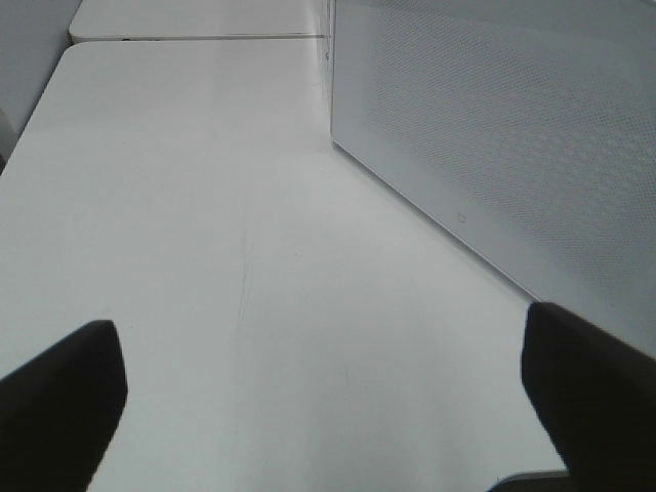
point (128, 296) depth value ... 0.420 m
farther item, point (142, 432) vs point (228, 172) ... point (228, 172)
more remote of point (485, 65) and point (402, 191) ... point (402, 191)
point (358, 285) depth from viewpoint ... 0.426 m
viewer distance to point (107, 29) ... 0.700 m
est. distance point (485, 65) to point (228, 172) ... 0.276 m
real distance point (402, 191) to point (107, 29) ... 0.490 m
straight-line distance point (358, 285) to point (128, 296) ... 0.190 m
